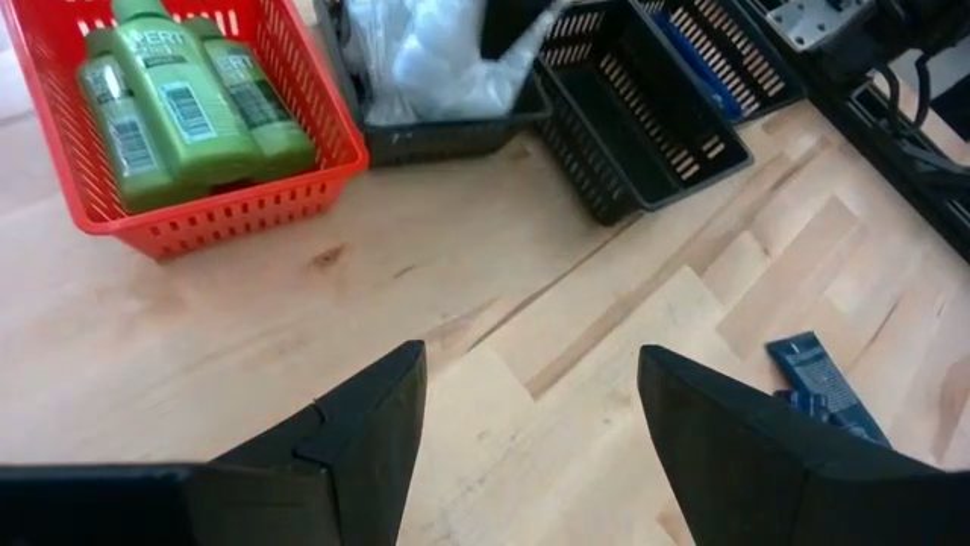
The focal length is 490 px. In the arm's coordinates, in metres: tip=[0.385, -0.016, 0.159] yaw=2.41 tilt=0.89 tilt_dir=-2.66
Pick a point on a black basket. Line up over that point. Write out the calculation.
Black basket: at (453, 135)
Going straight down, the gripper lands at: (384, 448)
Offset right in the image ≈ 0.013 m
Offset up in the image ≈ 0.161 m
Image right, in the arm's axes = (cos(yaw), sin(yaw)) = (cos(2.41), sin(2.41)) = (-0.744, 0.668)
Image up, in the arm's axes = (-sin(yaw), cos(yaw)) = (-0.668, -0.744)
Move = offset right · image right + offset up · image up = 0.013 · (-0.744, 0.668) + 0.161 · (-0.668, -0.744) = (-0.117, -0.111) m
New position = tip + move = (0.385, -0.016) + (-0.117, -0.111) = (0.268, -0.127) m
Distance to move = √((-0.117)² + (-0.111)²) = 0.161 m
Already lined up (within 0.02 m)? 0.161 ≥ 0.02, so no
